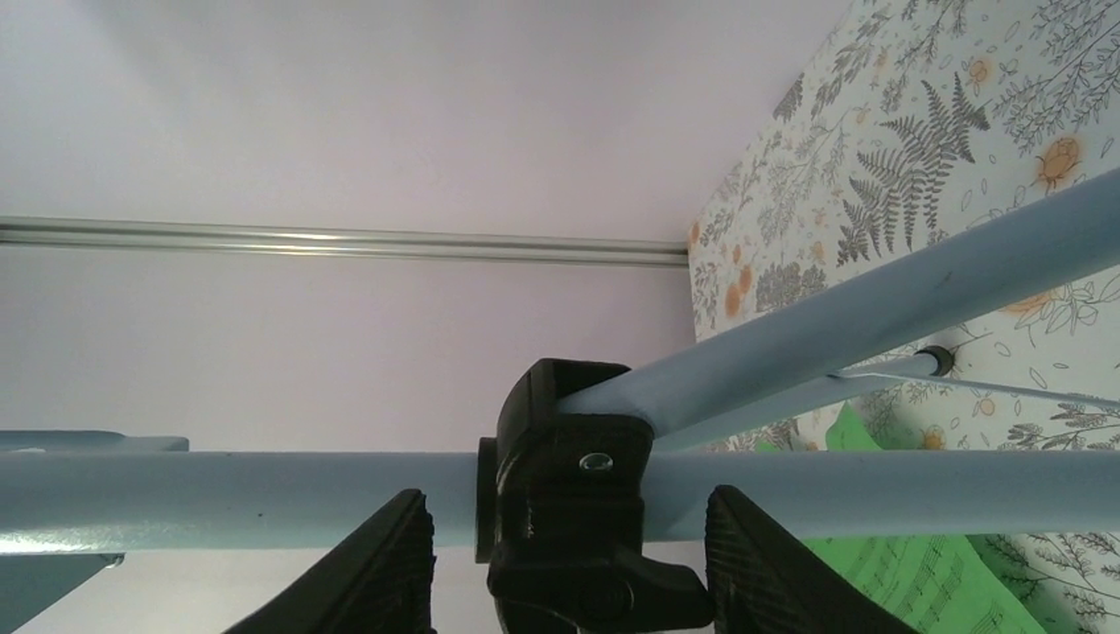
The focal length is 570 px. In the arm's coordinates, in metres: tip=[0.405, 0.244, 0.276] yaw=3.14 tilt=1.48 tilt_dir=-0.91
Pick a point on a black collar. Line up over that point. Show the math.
Black collar: pixel (580, 515)
Spot straight below the gripper: (573, 523)
Error right in the picture: about -0.003 m
Error up in the picture: about 0.002 m
Picture right, in the arm's axes = (cos(yaw), sin(yaw)) = (cos(3.14), sin(3.14)) = (-1.000, 0.002)
Picture up, in the arm's axes = (-sin(yaw), cos(yaw)) = (-0.002, -1.000)
Move = error right * picture right + error up * picture up = -0.003 * (-1.000, 0.002) + 0.002 * (-0.002, -1.000) = (0.003, -0.002) m
Target = tip + move = (0.405, 0.244) + (0.003, -0.002) = (0.408, 0.242) m
Distance to move = sqrt(0.003^2 + (-0.002)^2) = 0.004 m
Already lined up (within 0.02 m)? 0.004 < 0.02, so yes
